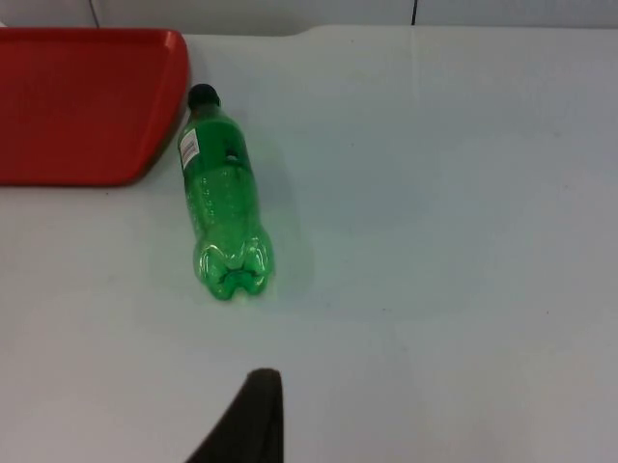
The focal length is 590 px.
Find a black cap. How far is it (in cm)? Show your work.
Location: (203, 94)
Edge pixels: (188, 98), (216, 93)
Size in pixels = √((216 − 188)² + (98 − 93)²) = 28 px
Actual size ≈ 2.7 cm
Distance from the camera = focal length × actual size ÷ size in pixels = 590 × 2.7 ÷ 28 = 56.9 cm
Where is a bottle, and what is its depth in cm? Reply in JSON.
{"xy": [233, 255], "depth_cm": 44.7}
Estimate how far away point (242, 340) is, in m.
0.45
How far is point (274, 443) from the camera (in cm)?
9.0
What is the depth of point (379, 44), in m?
0.71
